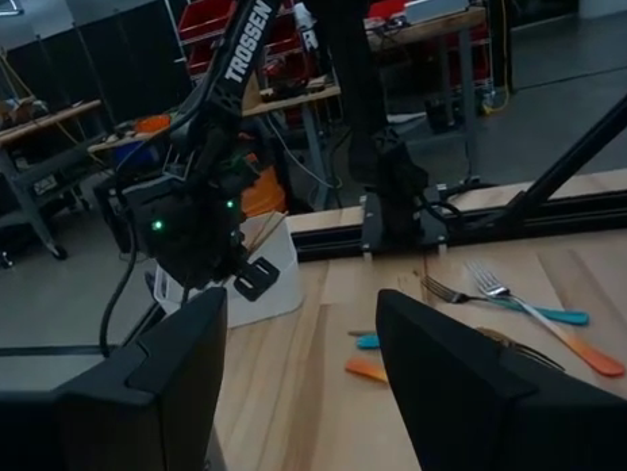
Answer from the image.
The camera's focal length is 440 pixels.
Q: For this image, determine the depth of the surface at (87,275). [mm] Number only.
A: 2855
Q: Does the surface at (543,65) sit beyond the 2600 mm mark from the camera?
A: Yes.
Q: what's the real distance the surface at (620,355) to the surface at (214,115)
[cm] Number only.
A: 45.3
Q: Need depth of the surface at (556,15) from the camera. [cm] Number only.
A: 538.5
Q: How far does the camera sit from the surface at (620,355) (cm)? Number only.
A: 43.0
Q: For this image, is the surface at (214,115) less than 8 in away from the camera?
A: No.
